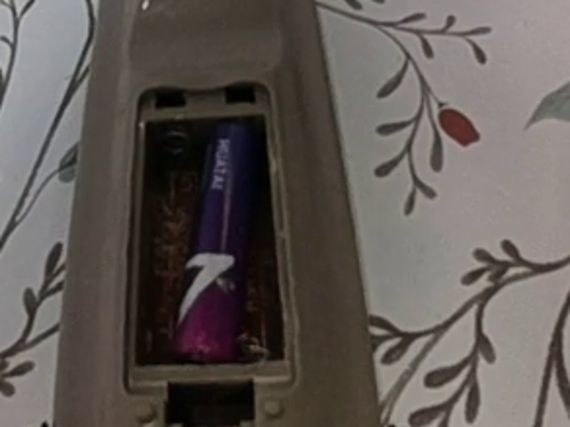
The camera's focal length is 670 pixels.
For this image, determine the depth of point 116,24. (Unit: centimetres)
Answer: 13cm
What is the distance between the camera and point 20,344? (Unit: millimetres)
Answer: 117mm
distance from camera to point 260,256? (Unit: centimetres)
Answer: 11cm
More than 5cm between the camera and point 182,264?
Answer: yes
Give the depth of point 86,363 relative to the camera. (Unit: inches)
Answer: 4in
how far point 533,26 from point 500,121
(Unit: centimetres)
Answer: 3cm
